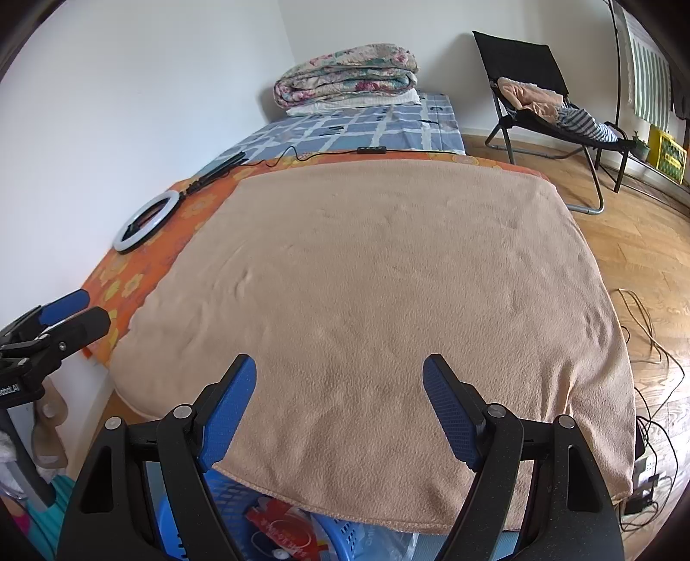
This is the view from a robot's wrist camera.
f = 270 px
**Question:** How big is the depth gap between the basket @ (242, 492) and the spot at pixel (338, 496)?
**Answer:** 14.2cm

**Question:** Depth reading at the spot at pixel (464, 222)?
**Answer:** 32.1cm

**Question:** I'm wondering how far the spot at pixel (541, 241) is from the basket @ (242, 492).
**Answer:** 56.5cm

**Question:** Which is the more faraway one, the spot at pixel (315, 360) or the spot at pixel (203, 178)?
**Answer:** the spot at pixel (203, 178)

